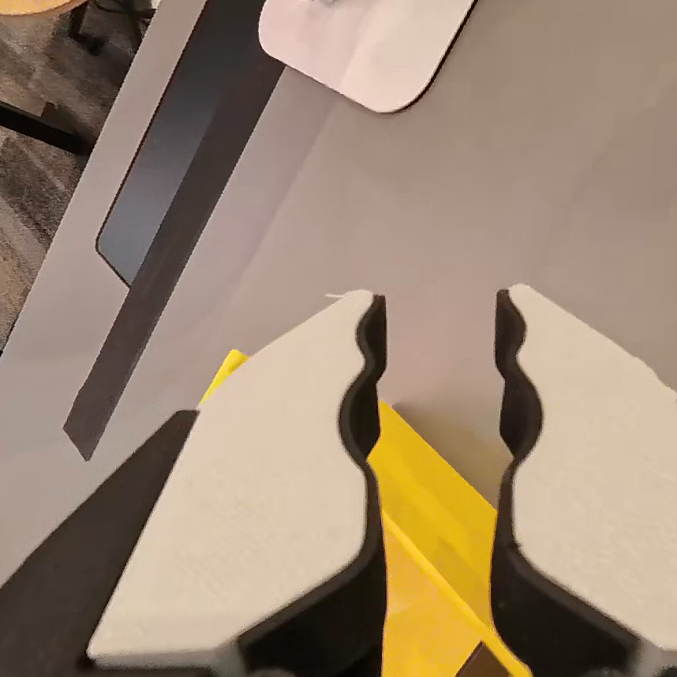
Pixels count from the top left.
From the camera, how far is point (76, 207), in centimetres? 59.5 cm
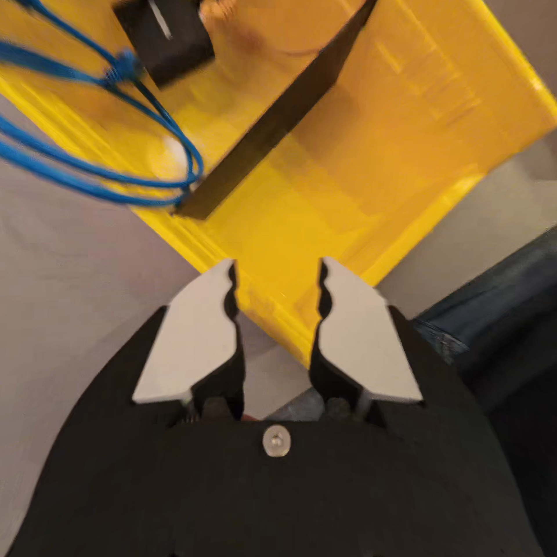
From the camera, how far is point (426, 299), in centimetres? 25.6 cm
